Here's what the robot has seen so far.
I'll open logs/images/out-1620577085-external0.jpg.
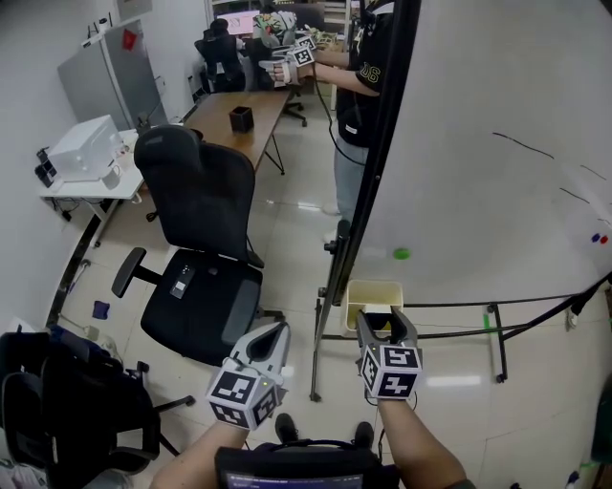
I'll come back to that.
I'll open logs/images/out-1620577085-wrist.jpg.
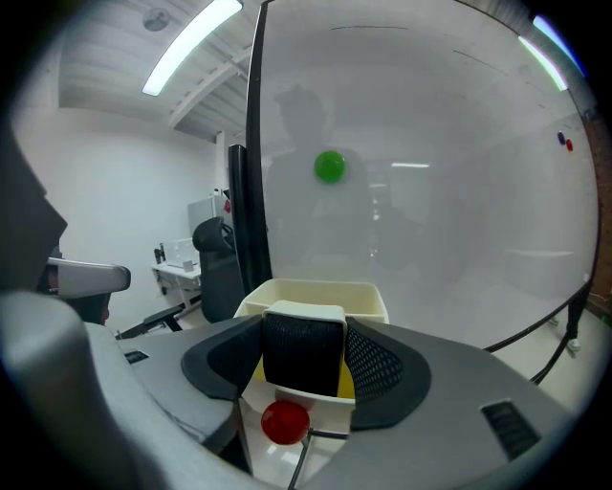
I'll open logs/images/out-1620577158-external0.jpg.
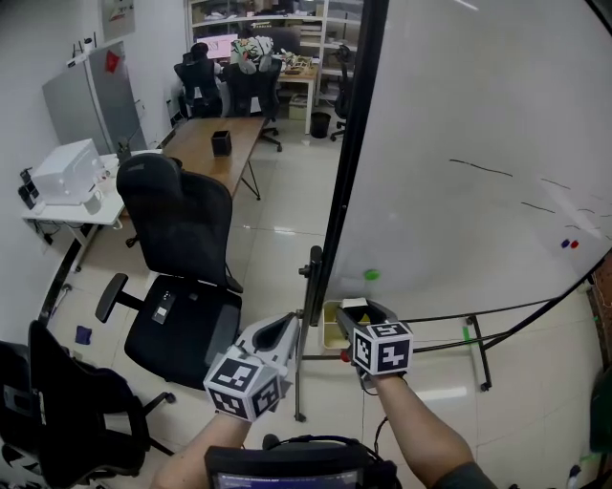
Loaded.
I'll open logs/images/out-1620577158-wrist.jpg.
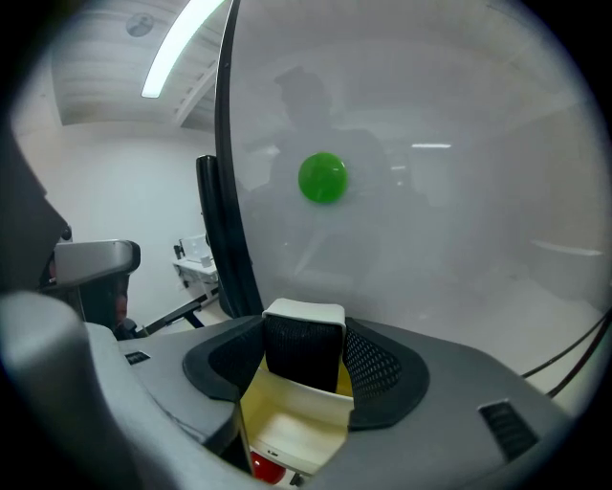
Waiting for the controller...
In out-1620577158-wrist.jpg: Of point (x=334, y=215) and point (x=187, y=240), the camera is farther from point (x=187, y=240).
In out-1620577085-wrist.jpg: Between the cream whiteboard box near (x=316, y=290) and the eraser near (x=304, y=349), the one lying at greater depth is the cream whiteboard box.
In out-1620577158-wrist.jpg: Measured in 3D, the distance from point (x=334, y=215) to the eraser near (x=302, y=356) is 96 millimeters.
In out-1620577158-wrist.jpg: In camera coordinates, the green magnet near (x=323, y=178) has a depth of 83 millimeters.
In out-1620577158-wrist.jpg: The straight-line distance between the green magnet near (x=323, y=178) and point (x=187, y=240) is 1757 millimeters.
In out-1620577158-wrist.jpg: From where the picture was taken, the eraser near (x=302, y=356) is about 82 millimeters away.
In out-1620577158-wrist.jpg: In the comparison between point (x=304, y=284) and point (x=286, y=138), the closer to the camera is point (x=286, y=138).
